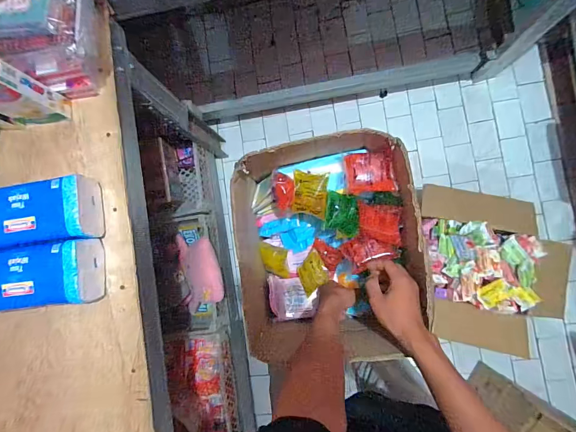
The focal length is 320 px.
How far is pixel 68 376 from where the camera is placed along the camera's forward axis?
0.53 metres

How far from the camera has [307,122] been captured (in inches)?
53.29

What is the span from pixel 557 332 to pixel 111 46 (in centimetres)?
159.2

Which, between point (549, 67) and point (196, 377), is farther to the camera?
point (549, 67)

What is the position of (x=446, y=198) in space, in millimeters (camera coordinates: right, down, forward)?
(550, -62, 1167)

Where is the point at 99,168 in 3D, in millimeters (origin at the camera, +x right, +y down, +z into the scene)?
(-338, -84, 556)

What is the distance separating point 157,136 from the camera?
3.308 ft

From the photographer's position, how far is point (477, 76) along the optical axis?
1.27m

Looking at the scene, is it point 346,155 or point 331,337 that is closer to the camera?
point 331,337

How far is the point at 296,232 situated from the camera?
2.433 ft

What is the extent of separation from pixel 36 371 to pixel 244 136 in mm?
1070

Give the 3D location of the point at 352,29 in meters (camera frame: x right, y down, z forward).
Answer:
(0.257, -0.755, 1.330)

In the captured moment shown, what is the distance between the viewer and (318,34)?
134.9cm

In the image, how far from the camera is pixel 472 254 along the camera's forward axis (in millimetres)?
1018

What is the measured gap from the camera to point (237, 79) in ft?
4.57

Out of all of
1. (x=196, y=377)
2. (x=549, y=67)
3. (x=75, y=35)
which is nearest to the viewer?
(x=75, y=35)

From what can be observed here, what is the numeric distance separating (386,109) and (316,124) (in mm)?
281

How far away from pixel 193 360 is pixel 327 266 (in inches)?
27.26

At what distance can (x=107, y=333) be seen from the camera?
0.54 meters

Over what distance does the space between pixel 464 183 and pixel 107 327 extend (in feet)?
4.16

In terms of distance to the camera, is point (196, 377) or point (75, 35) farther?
point (196, 377)

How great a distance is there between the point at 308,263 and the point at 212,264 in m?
0.35

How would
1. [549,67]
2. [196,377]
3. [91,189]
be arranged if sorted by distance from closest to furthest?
[91,189] < [196,377] < [549,67]
